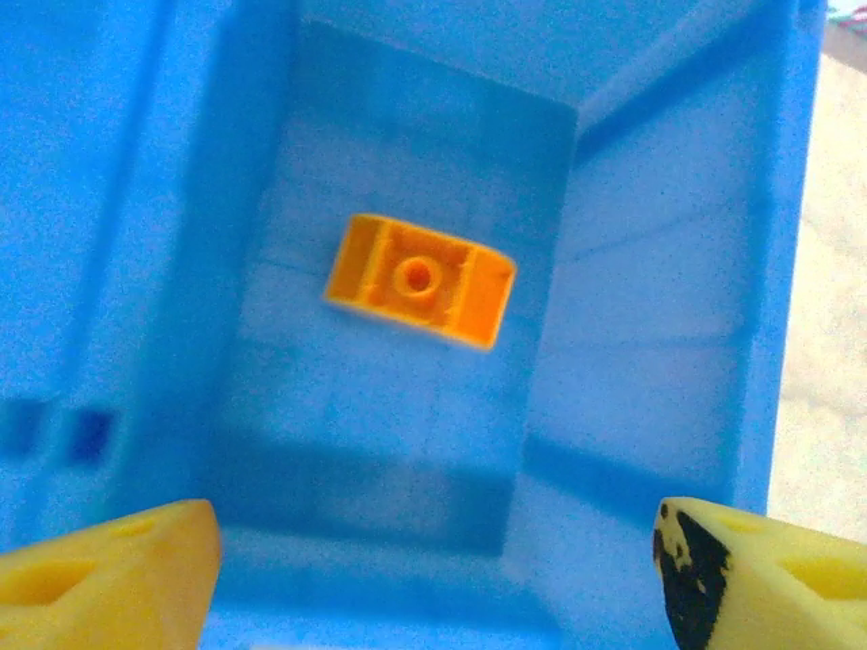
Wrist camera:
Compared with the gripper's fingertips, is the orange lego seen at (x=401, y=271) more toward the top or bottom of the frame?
The orange lego seen at (x=401, y=271) is nearer the top of the frame than the gripper's fingertips.
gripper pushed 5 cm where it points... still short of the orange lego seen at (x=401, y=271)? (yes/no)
yes
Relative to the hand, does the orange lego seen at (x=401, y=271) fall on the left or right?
From what I can see, left.
